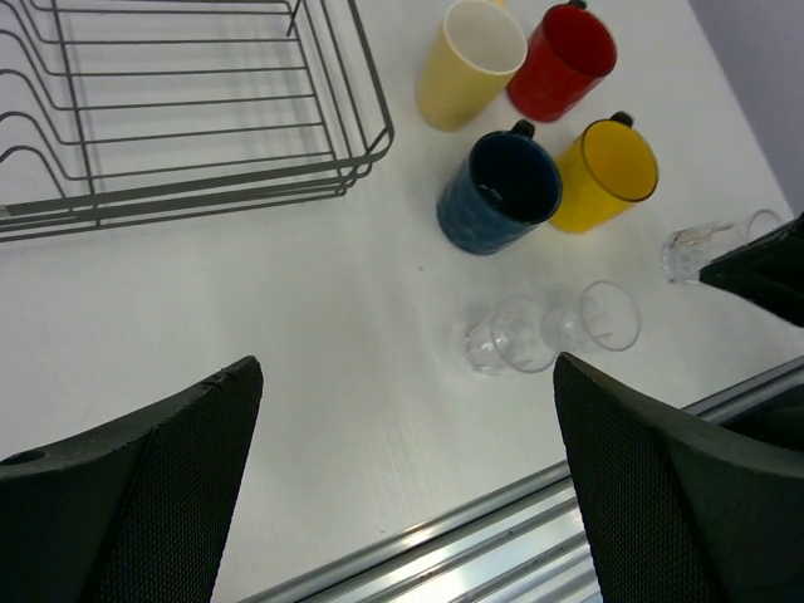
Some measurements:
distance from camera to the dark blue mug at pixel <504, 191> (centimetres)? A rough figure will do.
48 centimetres.

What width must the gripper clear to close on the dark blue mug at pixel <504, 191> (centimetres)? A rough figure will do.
It's about 11 centimetres across.

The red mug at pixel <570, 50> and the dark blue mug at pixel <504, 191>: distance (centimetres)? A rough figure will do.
I get 19 centimetres.

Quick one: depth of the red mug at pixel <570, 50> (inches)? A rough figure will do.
I'd estimate 21 inches.

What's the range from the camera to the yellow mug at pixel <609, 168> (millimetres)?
Around 514 millimetres.

